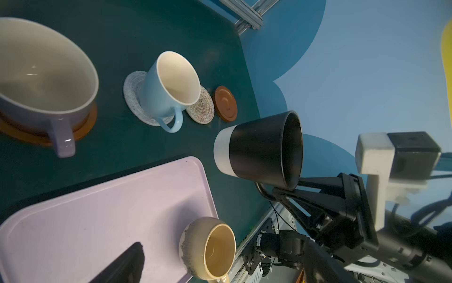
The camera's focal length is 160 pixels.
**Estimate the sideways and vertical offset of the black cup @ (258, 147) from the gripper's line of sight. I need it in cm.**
4.2 to the right; 1.2 up

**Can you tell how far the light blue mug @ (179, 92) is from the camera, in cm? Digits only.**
31.7

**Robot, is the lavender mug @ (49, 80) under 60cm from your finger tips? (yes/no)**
Yes

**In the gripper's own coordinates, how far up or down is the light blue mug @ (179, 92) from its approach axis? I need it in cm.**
4.7 up

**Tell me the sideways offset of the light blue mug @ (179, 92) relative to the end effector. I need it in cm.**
8.4 to the left

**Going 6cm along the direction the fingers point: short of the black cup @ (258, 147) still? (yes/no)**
Yes

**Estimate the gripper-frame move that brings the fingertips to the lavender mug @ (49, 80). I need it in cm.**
22.1 to the left; 7.6 up; 16.4 forward

